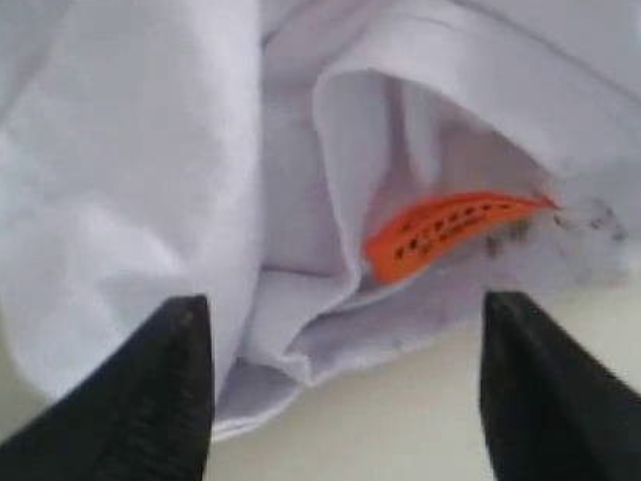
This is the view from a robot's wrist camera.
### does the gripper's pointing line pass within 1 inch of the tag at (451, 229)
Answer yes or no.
no

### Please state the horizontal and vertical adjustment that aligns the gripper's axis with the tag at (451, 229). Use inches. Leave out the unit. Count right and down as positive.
1.2, 1.1

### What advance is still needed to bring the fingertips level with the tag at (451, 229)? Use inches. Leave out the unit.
3.9

